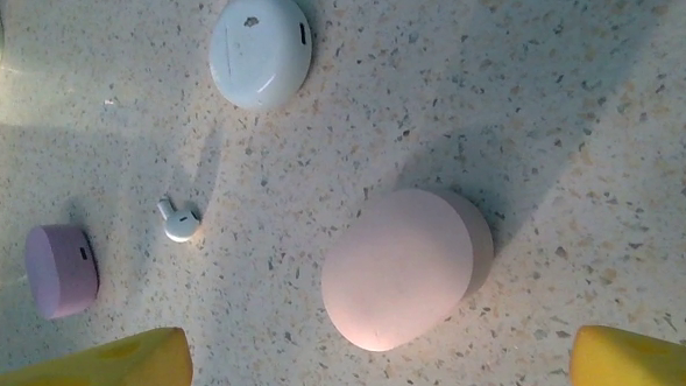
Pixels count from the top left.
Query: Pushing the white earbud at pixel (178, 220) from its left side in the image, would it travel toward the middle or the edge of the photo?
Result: the middle
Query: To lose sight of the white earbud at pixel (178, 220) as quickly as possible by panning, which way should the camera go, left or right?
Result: right
